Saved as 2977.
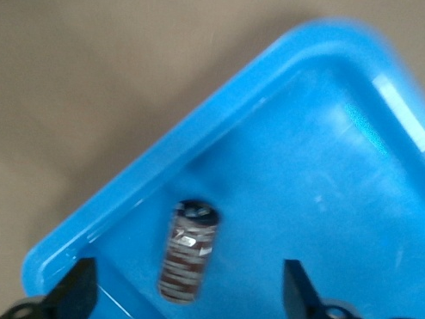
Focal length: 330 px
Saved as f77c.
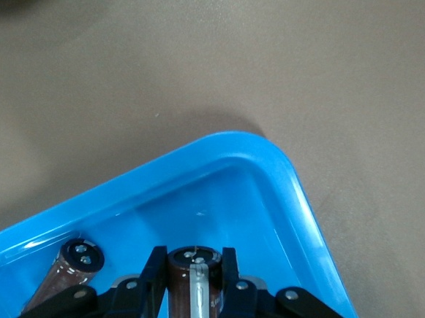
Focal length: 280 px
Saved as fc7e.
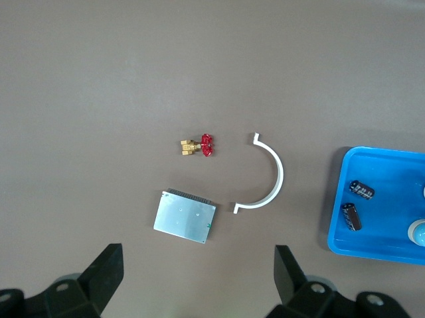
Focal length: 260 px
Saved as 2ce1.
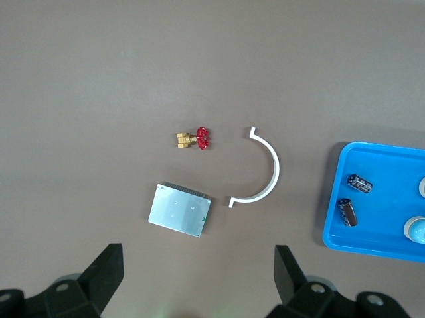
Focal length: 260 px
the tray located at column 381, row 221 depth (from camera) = 62 cm
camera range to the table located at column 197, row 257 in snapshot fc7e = 66 cm
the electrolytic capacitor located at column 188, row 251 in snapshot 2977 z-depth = 20 cm
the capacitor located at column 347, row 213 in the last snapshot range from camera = 60 cm
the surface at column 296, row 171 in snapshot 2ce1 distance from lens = 62 cm
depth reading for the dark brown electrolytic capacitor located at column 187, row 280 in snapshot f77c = 13 cm
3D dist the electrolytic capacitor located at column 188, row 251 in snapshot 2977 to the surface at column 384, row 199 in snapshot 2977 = 12 cm
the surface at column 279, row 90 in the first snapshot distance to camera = 19 cm
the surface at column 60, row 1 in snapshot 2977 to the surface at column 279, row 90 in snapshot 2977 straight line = 14 cm
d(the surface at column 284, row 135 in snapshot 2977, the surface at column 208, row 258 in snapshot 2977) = 10 cm
